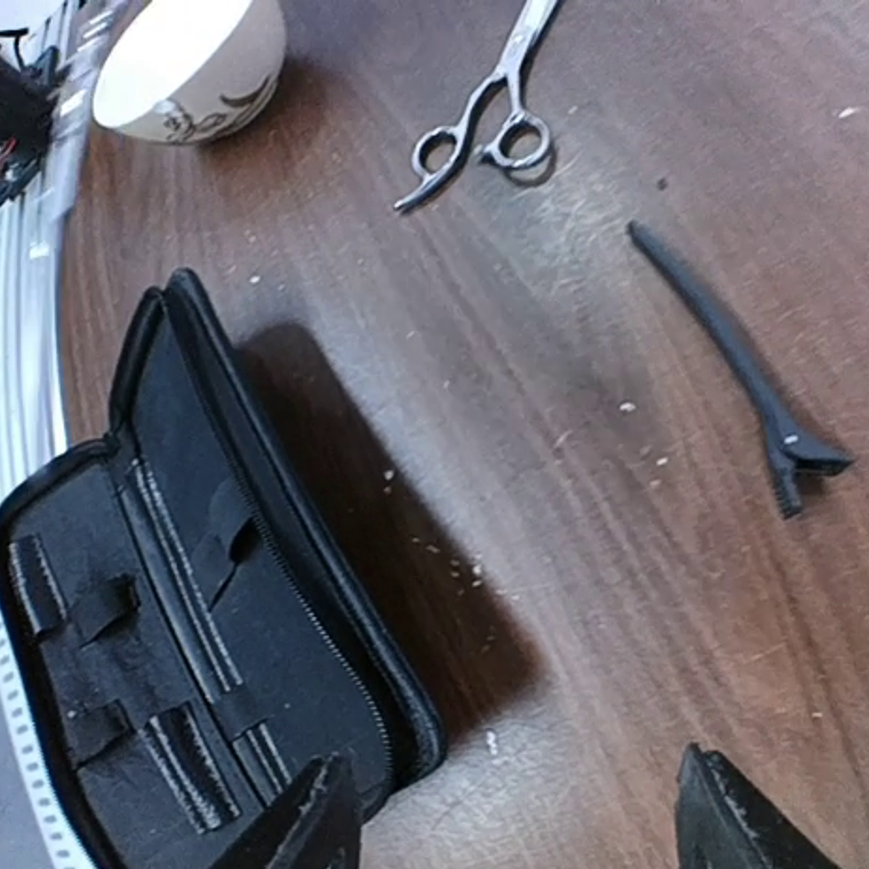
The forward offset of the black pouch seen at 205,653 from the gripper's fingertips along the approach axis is 12.0 cm.
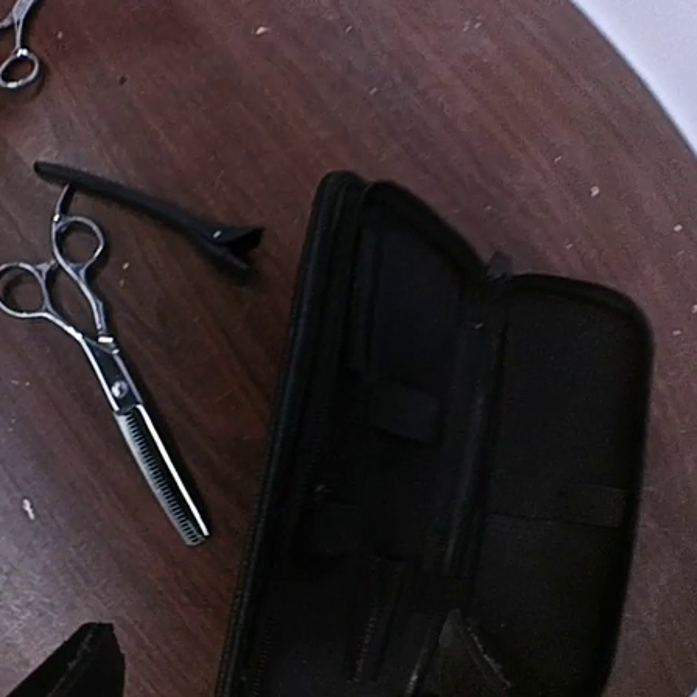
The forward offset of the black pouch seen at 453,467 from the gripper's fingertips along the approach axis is 11.9 cm.
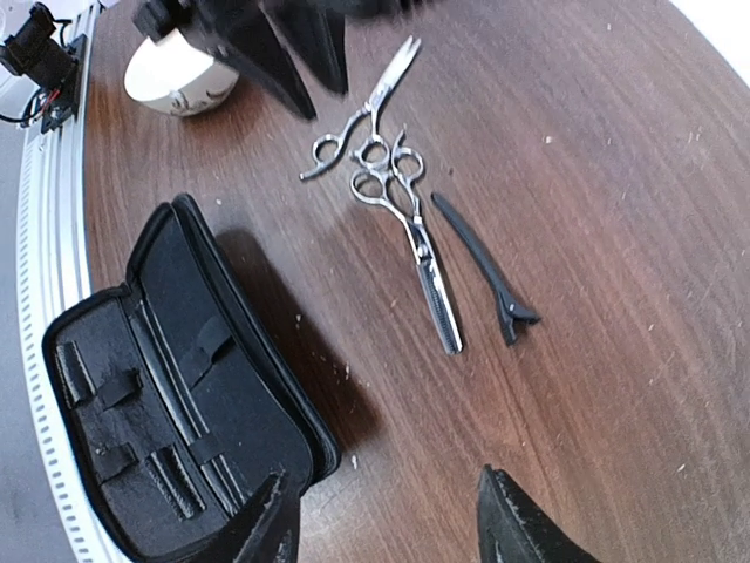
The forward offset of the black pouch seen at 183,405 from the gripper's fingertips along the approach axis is 13.3 cm.
